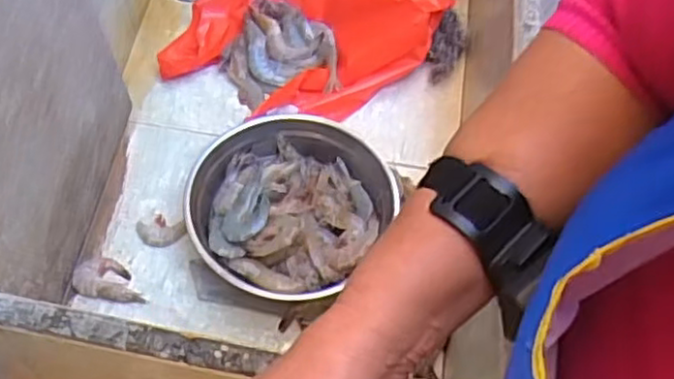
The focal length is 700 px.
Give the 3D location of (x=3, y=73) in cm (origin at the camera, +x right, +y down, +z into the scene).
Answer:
(-28.8, -10.1, 56.7)

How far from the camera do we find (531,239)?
36.2 centimetres

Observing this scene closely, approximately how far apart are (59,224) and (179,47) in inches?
12.47

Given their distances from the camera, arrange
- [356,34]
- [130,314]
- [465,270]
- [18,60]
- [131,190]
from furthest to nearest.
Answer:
1. [356,34]
2. [131,190]
3. [130,314]
4. [18,60]
5. [465,270]

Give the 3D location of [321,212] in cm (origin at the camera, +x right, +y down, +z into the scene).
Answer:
(-2.0, 2.5, 76.5)

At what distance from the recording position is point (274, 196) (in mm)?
783

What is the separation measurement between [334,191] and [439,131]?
0.190m

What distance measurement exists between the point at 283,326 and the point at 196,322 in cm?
9.4

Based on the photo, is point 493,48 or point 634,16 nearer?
point 634,16

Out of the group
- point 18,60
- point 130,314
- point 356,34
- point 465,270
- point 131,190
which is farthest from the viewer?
point 356,34

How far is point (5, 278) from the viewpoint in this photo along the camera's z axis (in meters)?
0.615

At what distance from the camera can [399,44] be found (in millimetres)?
878

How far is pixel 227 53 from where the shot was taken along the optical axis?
2.993 ft

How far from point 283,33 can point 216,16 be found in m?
0.093

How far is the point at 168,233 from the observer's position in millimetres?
787

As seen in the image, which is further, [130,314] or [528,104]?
[130,314]

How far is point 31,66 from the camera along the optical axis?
2.005 ft

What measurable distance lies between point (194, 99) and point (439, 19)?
1.075 ft

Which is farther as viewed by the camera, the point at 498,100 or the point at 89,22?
the point at 89,22

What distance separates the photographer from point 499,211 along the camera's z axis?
0.354 m

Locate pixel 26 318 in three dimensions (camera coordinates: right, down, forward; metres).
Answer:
(-0.250, 0.105, 0.535)

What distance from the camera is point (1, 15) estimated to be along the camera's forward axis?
1.803 ft

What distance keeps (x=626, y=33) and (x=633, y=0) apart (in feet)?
0.055
